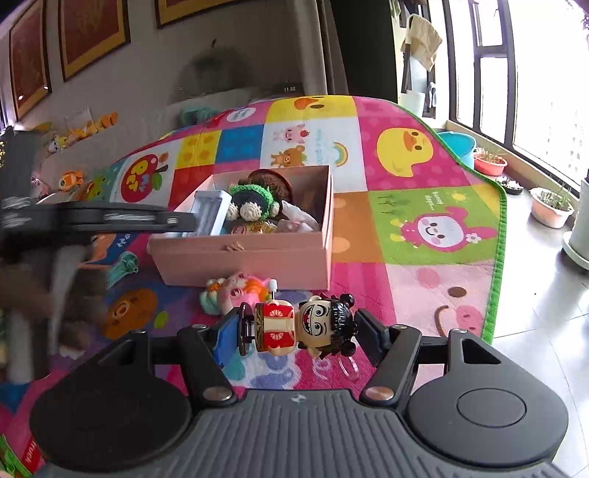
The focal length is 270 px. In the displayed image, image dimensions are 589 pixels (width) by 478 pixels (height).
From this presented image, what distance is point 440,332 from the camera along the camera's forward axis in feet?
0.720

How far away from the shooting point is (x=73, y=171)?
1278 millimetres

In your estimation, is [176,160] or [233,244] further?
[176,160]

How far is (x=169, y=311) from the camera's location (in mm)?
278

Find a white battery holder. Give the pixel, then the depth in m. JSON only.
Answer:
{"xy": [212, 211], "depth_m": 0.307}

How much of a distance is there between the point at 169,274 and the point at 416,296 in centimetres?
27.9

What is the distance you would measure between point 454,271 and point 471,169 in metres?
0.290

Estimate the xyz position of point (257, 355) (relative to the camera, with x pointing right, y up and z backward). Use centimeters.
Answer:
(-3.6, -9.3, -22.4)

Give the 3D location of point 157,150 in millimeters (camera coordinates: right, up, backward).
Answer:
(-348, 242, -588)

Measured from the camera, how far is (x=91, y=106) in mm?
1297

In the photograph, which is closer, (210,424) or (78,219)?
(210,424)

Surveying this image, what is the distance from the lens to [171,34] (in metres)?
1.069

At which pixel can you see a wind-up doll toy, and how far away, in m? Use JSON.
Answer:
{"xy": [295, 327], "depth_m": 0.122}

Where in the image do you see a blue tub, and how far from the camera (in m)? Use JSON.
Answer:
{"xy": [457, 143], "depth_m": 1.037}

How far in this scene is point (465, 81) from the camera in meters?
2.387

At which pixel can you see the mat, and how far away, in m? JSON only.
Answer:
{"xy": [405, 235], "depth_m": 0.352}

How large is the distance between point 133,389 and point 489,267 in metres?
0.352

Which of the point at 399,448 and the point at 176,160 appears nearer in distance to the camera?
the point at 399,448

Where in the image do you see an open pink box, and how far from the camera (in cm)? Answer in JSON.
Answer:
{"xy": [243, 257], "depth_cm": 27.0}

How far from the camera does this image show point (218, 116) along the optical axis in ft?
2.049

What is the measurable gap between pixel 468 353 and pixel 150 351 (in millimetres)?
104

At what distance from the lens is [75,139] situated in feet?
4.297

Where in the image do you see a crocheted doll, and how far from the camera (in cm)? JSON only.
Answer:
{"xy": [254, 200], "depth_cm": 32.3}
